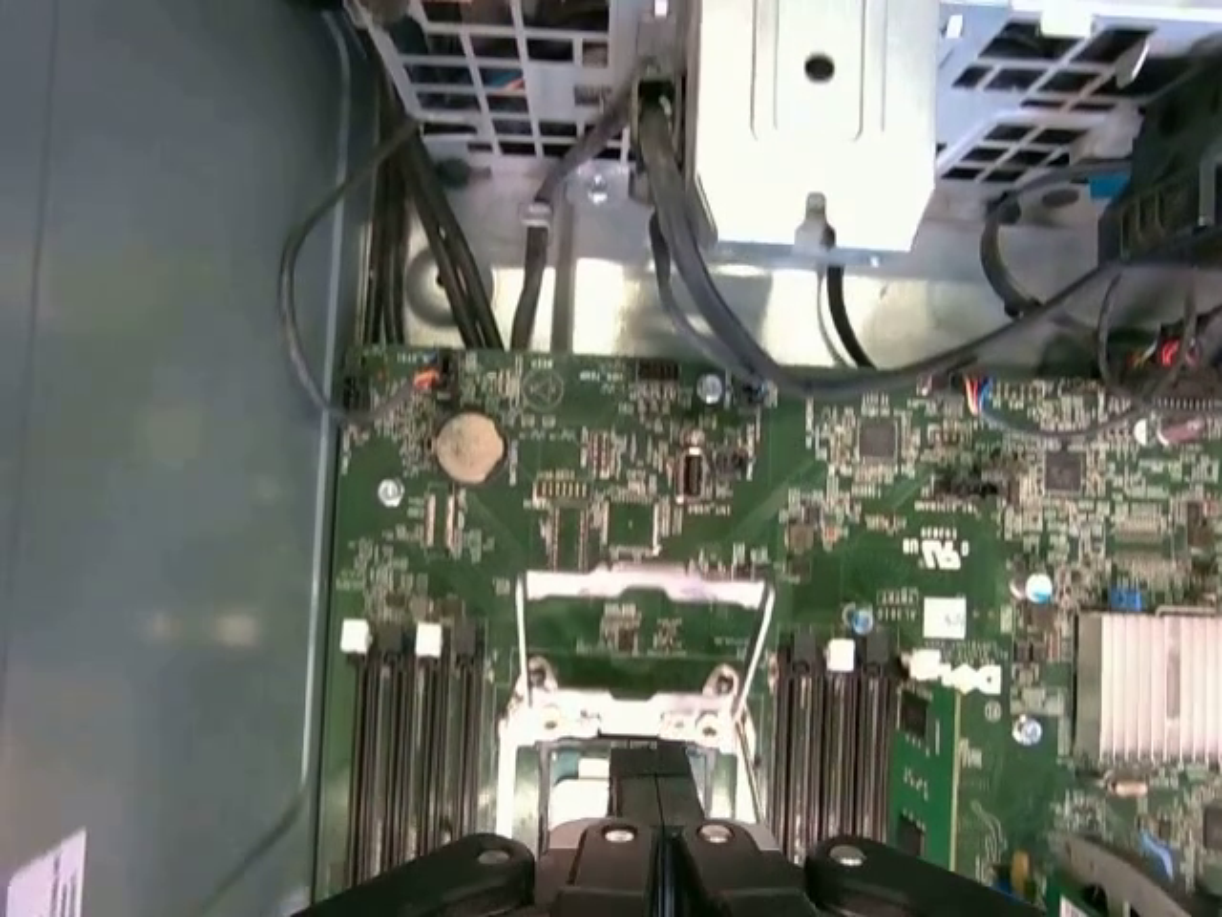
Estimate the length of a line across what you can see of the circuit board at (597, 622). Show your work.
Real size ~ 22.6 cm
Opposite edges: (331, 620), (1078, 626)
Size in pixels = sqrt((1078 - 331)**2 + (626 - 620)**2) = 747 px
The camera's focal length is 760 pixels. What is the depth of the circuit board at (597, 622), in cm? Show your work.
Distance = focal length * real size / size in pixels = 760 * 22.6 / 747 = 23.0 cm
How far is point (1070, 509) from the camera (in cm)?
23.0
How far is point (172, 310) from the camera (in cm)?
14.0
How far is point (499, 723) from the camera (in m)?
0.22
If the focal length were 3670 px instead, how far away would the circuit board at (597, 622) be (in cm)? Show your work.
Distance = focal length * real size / size in pixels = 3670 * 22.6 / 747 = 111.0 cm
